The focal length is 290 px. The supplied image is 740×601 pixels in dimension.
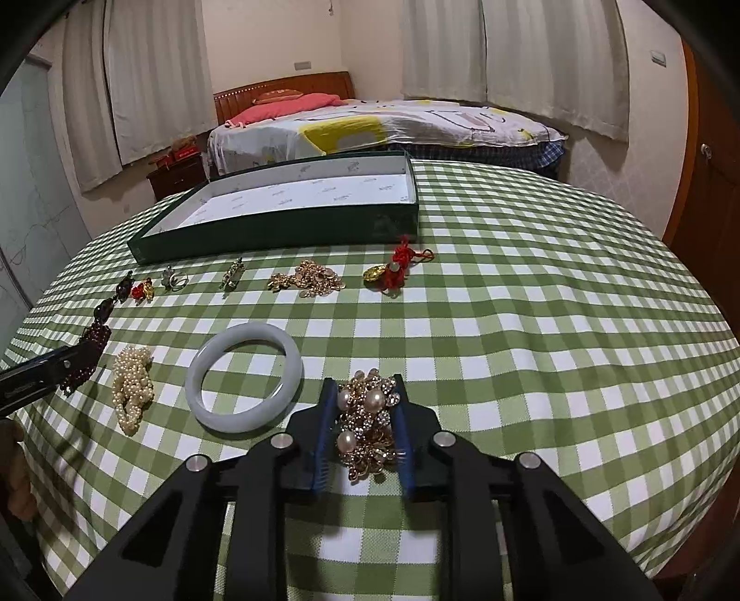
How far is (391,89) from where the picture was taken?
189.1cm

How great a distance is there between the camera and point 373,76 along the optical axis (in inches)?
76.64

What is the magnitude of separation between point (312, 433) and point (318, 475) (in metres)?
0.02

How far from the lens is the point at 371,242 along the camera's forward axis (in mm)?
231

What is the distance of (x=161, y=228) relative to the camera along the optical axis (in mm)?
303

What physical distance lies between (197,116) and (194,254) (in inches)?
95.77

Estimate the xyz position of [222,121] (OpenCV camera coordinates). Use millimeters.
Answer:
(-1192, -1693, 1805)

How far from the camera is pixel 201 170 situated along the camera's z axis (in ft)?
5.73

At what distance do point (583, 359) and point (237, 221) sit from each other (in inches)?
11.04

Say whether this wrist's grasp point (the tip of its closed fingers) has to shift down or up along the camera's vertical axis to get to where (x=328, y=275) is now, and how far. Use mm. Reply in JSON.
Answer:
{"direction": "up", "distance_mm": 66}

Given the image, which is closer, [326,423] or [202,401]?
[326,423]

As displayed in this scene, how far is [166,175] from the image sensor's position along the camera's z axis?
158.3 centimetres

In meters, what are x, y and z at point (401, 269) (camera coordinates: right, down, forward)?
(0.027, -0.032, 0.186)

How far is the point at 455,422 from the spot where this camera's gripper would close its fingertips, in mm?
45

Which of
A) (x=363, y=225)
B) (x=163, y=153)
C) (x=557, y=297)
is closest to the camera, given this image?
(x=557, y=297)

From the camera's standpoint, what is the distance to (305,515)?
0.09m

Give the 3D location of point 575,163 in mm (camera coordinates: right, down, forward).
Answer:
(1191, -849, 1050)

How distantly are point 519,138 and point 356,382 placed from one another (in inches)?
49.94

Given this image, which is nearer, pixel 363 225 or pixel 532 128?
pixel 363 225

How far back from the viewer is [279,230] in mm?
229

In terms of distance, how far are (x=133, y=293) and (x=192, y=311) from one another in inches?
3.78

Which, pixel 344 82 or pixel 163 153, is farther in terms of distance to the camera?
pixel 344 82

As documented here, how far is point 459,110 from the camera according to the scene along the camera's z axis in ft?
3.13

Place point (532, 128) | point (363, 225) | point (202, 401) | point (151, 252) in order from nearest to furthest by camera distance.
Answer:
point (202, 401) → point (363, 225) → point (151, 252) → point (532, 128)

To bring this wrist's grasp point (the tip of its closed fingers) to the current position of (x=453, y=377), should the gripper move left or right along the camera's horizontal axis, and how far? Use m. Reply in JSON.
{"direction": "right", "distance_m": 0.045}

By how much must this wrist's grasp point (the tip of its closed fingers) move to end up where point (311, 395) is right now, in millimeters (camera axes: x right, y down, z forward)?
(-25, 2, 6)

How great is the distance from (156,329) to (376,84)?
2845mm
